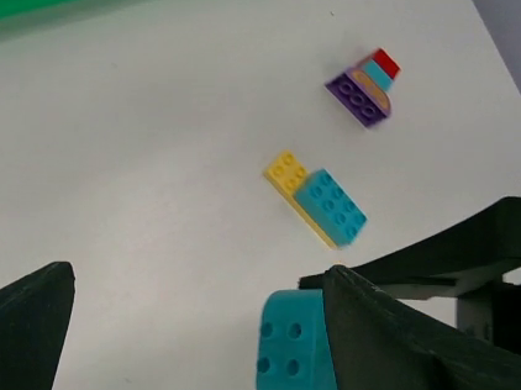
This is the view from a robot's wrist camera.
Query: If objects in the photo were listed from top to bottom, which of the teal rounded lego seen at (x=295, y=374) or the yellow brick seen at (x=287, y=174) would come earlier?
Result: The yellow brick.
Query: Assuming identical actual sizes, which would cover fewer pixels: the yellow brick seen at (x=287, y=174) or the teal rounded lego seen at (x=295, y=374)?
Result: The yellow brick.
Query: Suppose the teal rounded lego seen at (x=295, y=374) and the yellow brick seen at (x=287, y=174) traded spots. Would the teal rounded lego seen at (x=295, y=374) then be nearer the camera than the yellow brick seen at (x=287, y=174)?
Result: No.
